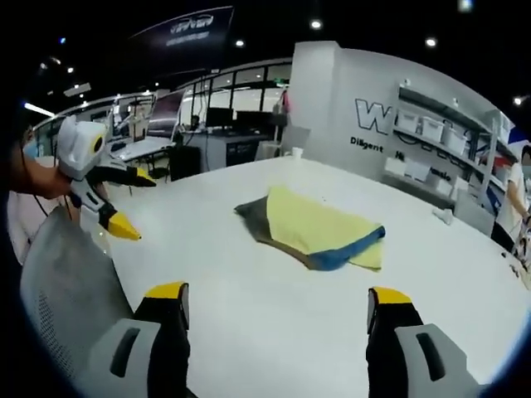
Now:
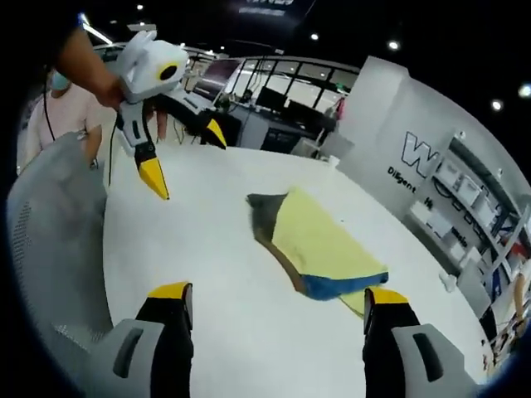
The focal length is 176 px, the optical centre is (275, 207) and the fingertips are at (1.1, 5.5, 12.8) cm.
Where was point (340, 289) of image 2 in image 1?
[346, 254]
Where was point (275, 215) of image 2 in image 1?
[265, 217]
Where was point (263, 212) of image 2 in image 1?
[254, 217]
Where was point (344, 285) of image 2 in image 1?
[349, 250]
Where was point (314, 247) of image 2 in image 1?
[309, 230]
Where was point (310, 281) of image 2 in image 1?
[320, 257]
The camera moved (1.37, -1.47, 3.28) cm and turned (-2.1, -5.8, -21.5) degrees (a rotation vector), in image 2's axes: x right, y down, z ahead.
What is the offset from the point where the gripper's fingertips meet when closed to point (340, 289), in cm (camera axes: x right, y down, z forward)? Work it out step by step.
Same point in image 1: (346, 254)
Lens distortion: too large to triangulate
Depth ≈ 28.5 cm
Right of the camera ≈ 12.0 cm
Down from the camera ≈ 15.3 cm
Offset = (right, down, depth) − fingertips = (12.0, 15.3, 28.5) − (1.1, 5.5, 12.8) = (10.9, 9.8, 15.7) cm
Would closing now pinch that exact spot? no
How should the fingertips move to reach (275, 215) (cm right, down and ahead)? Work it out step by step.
Same point in image 1: (265, 217)
Lens distortion: small
Without the rotation = (265, 217) rotated by (2.1, 5.8, 21.5) degrees = (281, 210)
Shift in x = 281 − 275 = 6 px, too small to triangulate
Depth ≈ 39.3 cm
Right of the camera ≈ -0.2 cm
Down from the camera ≈ 2.0 cm
Offset = (right, down, depth) − fingertips = (-0.2, 2.0, 39.3) − (1.1, 5.5, 12.8) = (-1.3, -3.5, 26.5) cm
Would closing now pinch that exact spot? no
